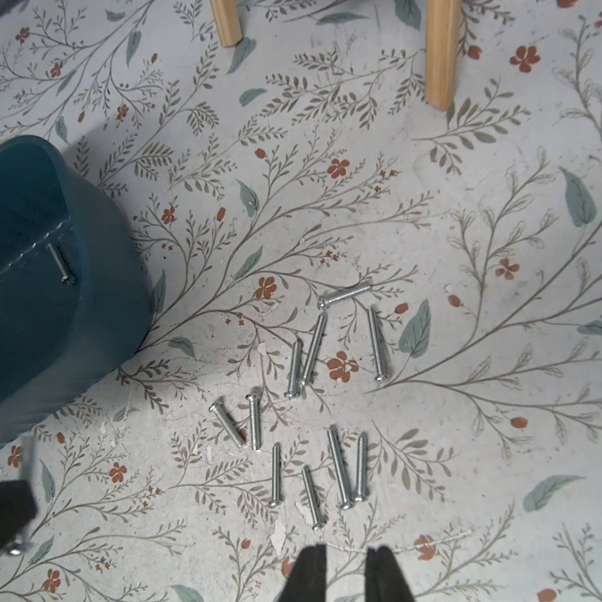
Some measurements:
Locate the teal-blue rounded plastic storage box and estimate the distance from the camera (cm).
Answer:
[109, 284], 24.9 centimeters
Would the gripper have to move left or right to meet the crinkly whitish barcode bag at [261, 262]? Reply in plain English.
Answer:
I can't find the crinkly whitish barcode bag in this picture.
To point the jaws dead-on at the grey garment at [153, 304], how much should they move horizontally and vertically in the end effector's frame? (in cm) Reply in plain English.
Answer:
I can't see the grey garment here.
